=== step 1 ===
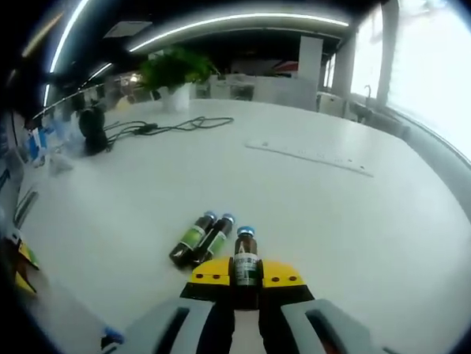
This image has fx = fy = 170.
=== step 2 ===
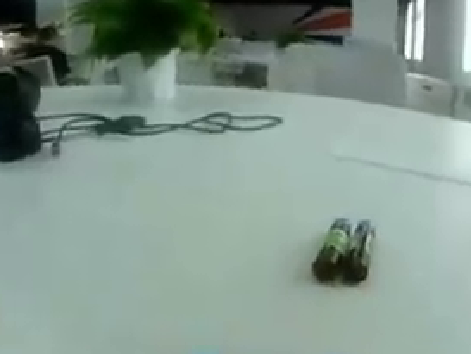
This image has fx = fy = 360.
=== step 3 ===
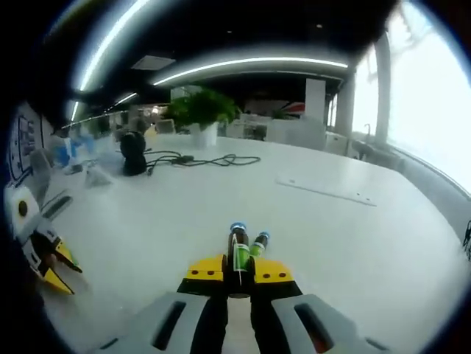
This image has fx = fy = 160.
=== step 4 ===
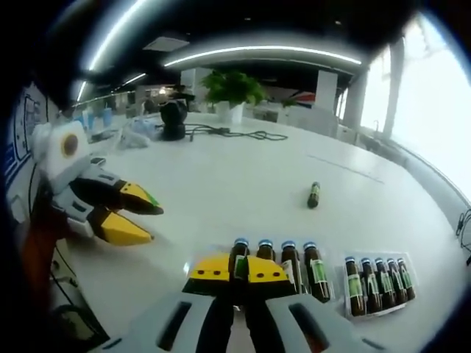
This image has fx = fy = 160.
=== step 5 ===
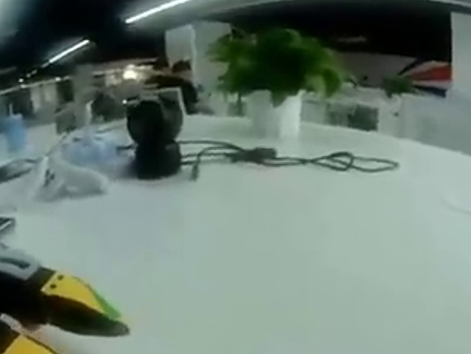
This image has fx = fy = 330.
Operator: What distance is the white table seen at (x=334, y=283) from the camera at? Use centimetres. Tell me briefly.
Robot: Estimated at 24.1 cm.
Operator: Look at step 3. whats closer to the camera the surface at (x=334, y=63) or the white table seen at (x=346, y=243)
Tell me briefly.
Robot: the white table seen at (x=346, y=243)
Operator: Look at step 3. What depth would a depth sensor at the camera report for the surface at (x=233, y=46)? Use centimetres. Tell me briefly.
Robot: Roughly 266.8 cm.
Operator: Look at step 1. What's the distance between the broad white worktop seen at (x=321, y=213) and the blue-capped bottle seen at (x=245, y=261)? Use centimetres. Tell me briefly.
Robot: Roughly 14.3 cm.
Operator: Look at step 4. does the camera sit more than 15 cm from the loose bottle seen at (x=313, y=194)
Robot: Yes.
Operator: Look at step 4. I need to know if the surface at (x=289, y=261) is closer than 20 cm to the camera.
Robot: Yes.
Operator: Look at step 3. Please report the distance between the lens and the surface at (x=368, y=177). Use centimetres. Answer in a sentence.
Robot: I'd estimate 49.2 cm.
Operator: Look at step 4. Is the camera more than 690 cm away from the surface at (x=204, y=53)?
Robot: No.
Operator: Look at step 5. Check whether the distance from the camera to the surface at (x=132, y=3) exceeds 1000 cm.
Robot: No.
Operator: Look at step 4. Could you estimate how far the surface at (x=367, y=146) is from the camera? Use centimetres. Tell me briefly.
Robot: About 161.8 cm.
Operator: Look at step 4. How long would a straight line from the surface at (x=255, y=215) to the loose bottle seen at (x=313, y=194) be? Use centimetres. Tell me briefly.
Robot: Roughly 10.2 cm in a straight line.
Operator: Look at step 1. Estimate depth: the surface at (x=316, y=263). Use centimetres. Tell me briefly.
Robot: Depth: 13.7 cm.
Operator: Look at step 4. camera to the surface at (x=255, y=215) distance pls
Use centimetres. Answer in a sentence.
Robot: The surface at (x=255, y=215) sits about 20.8 cm away.
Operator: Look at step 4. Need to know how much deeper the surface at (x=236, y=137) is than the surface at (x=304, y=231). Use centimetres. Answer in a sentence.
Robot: I'd say 37.9 cm.
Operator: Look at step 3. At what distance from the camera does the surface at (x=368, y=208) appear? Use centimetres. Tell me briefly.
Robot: Close to 29.0 cm.
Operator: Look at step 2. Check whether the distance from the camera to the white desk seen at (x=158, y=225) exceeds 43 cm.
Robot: No.
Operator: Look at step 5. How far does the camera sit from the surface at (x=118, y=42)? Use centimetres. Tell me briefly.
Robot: 526.9 cm, roughly.
